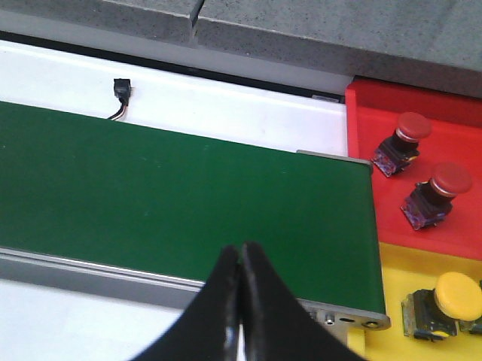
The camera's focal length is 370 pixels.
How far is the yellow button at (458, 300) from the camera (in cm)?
28.3
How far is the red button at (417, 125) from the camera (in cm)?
40.4
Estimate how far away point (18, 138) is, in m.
0.35
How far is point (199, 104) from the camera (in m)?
0.50
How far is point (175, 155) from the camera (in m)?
0.36
